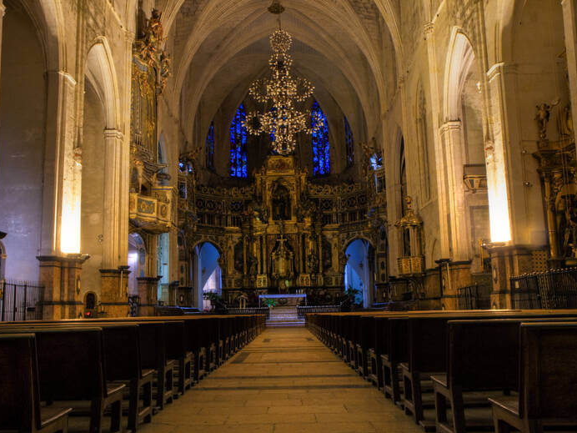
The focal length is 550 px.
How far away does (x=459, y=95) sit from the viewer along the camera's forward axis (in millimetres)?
18513

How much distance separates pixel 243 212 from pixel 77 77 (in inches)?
819

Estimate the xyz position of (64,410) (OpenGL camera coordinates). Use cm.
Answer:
(-110, -96, -272)

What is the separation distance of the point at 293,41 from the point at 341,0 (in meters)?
7.41

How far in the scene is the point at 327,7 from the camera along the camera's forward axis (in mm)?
28588

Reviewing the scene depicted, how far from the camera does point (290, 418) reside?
4335 mm

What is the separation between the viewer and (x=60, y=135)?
44.3 feet

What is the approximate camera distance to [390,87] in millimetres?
26660

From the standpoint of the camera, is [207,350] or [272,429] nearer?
[272,429]

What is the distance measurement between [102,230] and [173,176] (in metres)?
9.80

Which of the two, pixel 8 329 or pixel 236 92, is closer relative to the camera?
pixel 8 329

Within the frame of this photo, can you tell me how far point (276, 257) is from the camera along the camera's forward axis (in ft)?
111

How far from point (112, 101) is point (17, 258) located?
7032 mm

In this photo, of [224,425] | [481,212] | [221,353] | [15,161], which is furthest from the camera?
[481,212]

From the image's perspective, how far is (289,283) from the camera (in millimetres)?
33221

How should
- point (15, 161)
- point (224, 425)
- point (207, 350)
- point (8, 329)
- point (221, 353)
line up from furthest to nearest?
point (15, 161) → point (221, 353) → point (207, 350) → point (224, 425) → point (8, 329)

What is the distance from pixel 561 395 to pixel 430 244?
18342 mm

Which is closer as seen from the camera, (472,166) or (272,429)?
(272,429)

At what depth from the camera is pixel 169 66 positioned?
23883mm

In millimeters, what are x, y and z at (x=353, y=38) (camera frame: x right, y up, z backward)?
(3364, 9252, -28952)

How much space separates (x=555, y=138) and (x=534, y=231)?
2.28 meters

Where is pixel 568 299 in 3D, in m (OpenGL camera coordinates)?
(5.31, -1.58, -10.60)

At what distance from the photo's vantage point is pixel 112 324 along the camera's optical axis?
402 centimetres
